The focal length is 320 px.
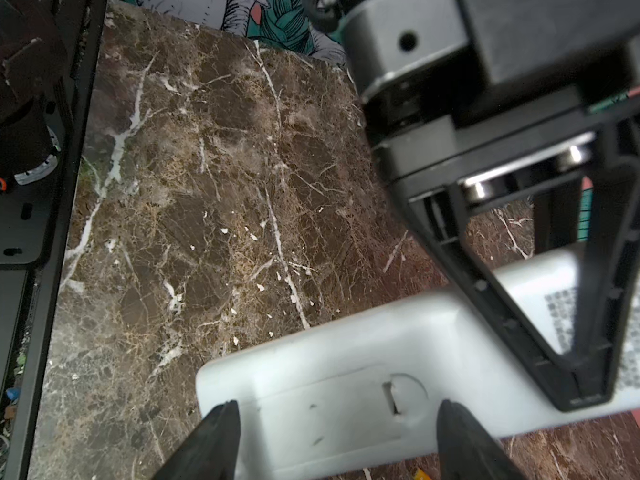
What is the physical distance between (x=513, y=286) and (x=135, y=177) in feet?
1.165

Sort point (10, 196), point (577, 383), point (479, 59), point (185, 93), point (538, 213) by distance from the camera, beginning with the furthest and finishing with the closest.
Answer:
point (185, 93) > point (10, 196) > point (538, 213) > point (577, 383) > point (479, 59)

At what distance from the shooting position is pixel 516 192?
0.077 metres

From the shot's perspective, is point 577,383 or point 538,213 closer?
point 577,383

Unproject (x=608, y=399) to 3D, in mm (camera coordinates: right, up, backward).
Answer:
(81, -42, -86)

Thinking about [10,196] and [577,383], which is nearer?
[577,383]

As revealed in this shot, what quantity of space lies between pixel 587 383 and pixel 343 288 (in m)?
0.290

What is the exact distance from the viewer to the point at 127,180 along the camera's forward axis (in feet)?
1.096

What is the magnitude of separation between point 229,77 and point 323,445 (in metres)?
0.460

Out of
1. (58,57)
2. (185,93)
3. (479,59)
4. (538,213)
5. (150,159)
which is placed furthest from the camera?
(185,93)

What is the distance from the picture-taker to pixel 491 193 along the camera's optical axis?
7.5 centimetres

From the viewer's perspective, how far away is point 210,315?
30.6cm

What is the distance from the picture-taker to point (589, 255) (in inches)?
3.30

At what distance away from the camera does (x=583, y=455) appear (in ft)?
1.294

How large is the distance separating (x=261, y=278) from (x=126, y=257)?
4.86 inches

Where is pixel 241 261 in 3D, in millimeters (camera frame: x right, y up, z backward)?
(-81, -21, -341)

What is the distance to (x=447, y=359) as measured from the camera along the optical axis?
9.9 cm

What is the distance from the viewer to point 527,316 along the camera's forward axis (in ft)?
0.304

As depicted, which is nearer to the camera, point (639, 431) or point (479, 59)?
point (479, 59)

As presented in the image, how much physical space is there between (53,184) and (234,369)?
11.26 inches

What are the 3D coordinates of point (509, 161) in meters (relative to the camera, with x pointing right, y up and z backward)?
(0.042, 0.016, -0.069)

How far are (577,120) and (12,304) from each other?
354 mm

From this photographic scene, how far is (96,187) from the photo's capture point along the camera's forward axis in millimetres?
320
